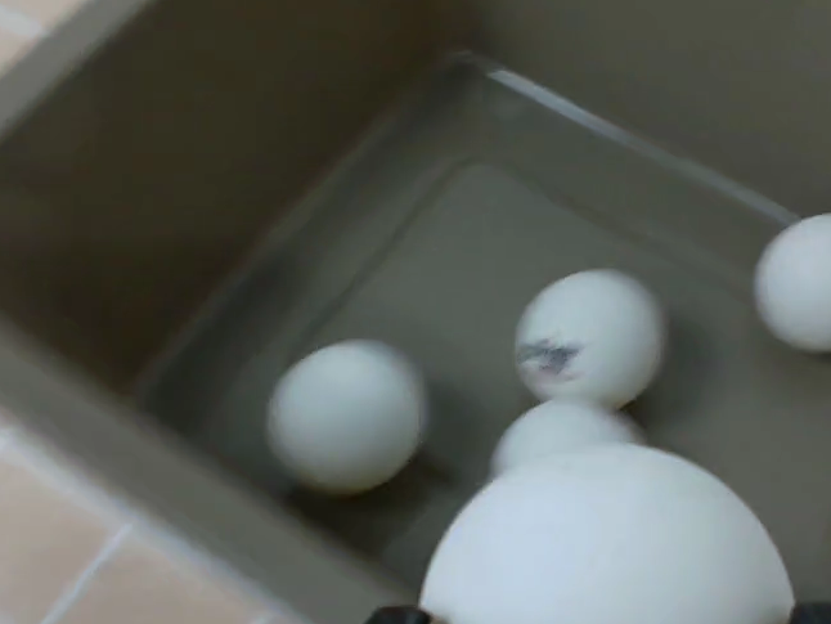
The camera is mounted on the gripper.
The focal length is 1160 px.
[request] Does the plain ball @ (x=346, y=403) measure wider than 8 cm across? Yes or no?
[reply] No.
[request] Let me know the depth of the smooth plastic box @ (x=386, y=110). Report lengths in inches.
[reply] 15.5 in.
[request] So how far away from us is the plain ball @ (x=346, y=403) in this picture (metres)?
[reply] 0.298 m.
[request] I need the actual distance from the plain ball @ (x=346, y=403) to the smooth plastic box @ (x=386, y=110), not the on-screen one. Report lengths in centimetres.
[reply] 13.6 cm.
